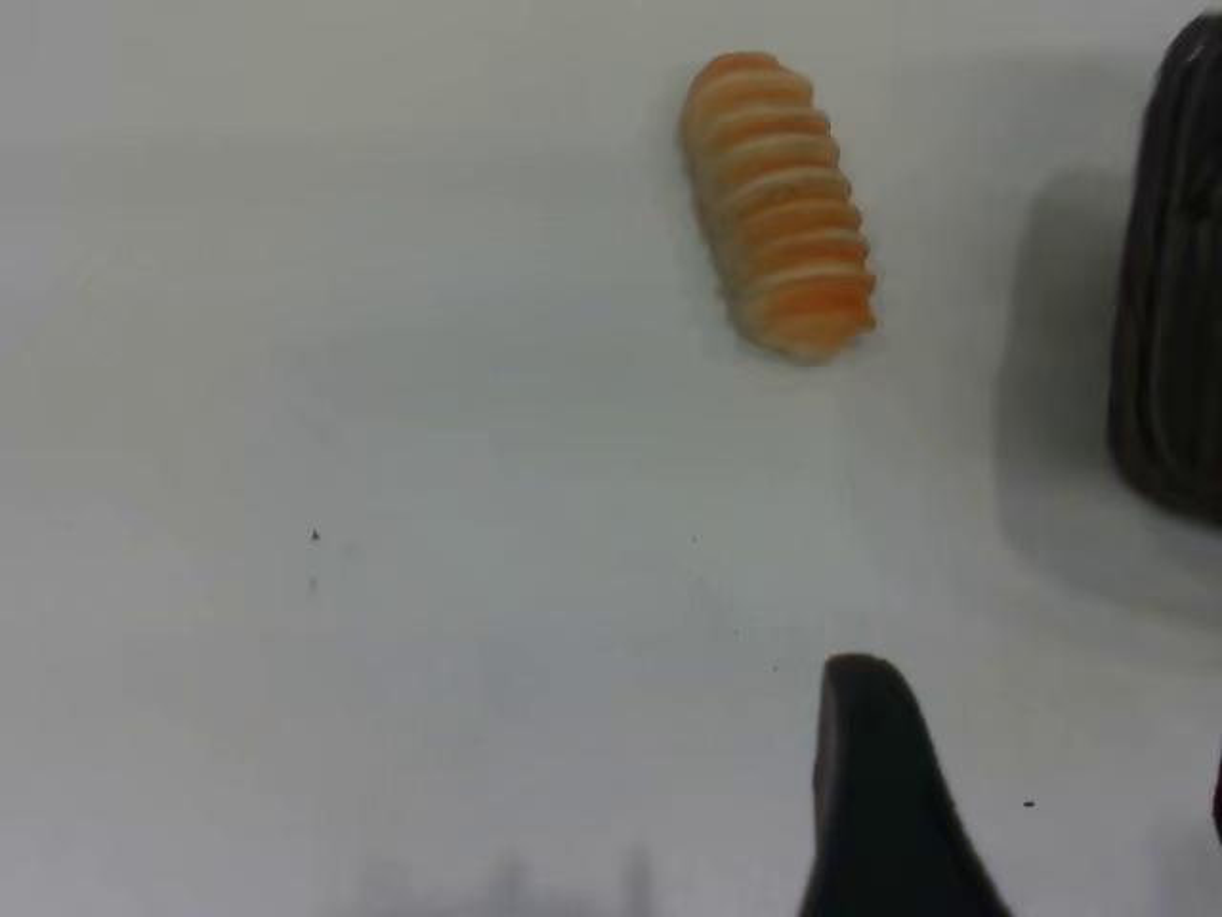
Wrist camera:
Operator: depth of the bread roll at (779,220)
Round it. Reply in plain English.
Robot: The bread roll at (779,220) sits about 19 in away.
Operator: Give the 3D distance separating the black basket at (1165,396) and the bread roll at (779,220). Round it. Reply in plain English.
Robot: approx 7 in
